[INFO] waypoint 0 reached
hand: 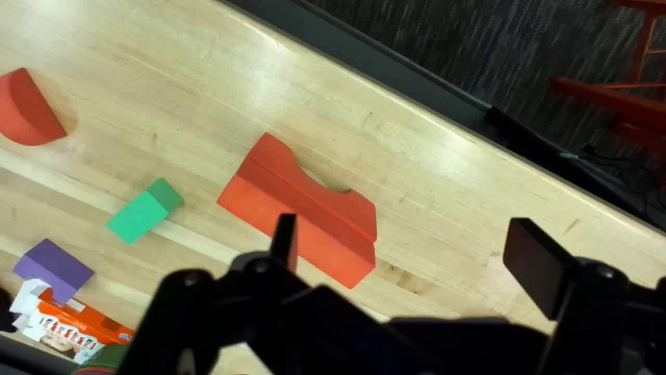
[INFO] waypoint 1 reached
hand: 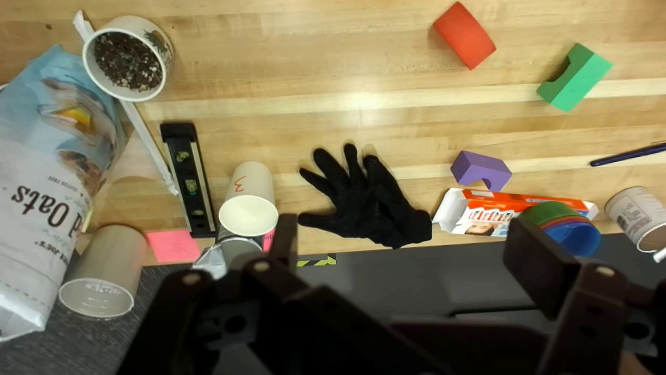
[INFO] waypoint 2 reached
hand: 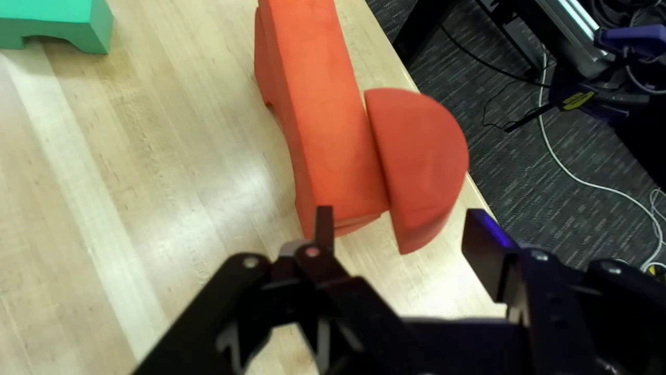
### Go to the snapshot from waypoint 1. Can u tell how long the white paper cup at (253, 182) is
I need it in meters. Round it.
0.11

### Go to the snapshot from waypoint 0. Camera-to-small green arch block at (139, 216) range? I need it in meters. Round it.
0.43

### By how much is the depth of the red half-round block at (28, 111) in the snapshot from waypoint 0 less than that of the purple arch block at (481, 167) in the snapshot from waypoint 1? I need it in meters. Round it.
0.17

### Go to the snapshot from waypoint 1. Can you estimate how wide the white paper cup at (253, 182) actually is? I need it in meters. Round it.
0.07

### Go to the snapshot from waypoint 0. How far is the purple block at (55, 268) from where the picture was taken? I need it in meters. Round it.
0.48

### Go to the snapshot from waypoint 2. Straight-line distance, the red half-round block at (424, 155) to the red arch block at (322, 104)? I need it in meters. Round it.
0.06

